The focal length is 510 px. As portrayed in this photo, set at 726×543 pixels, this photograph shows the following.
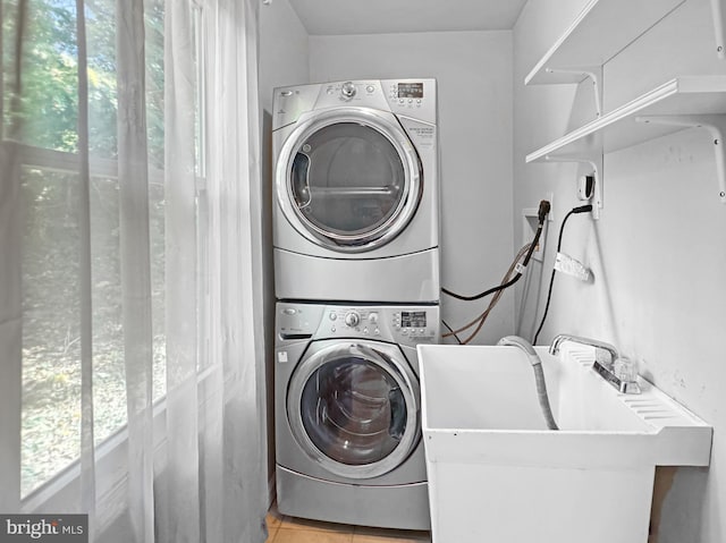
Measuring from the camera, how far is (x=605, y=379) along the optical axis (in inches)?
51.6

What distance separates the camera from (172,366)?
125 cm

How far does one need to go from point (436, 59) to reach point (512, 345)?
2055mm

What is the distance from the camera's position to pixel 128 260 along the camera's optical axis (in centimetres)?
104

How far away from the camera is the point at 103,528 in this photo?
1.04 meters

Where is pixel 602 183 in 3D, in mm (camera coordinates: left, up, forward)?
(-749, 276, 1579)

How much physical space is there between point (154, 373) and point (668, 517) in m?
1.27

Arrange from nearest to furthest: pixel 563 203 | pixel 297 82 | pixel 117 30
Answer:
pixel 117 30 < pixel 563 203 < pixel 297 82

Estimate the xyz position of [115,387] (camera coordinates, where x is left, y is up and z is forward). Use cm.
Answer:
(51, -24, 104)

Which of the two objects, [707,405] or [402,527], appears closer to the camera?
[707,405]

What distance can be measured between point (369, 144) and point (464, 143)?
3.55 feet

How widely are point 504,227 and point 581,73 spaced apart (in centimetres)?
154

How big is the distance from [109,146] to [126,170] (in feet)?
0.18

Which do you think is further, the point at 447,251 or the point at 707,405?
the point at 447,251

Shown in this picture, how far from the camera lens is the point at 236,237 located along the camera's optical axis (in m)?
1.68

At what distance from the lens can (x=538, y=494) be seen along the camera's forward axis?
3.48ft

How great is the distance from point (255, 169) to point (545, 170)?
128 cm

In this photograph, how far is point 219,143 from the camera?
157cm

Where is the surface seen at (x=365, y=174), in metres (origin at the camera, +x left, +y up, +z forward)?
(-0.01, 0.42, 2.16)

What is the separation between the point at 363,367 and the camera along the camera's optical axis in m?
2.17

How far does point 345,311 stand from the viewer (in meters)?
2.13

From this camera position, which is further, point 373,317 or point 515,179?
point 515,179

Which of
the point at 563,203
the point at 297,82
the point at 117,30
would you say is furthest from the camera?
the point at 297,82
